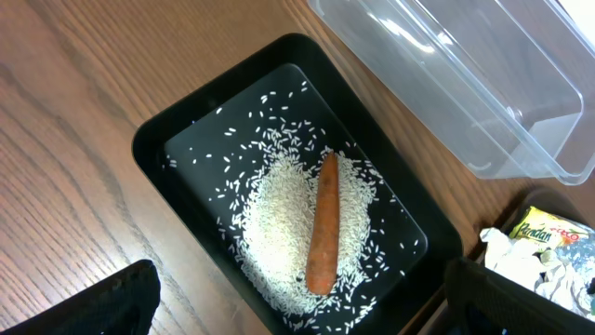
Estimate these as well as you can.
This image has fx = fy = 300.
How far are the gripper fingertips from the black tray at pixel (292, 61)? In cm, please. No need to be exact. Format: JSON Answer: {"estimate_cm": 25}
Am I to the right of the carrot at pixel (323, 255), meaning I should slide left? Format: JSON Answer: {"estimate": false}
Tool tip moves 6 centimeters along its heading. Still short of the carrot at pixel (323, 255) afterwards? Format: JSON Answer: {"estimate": true}
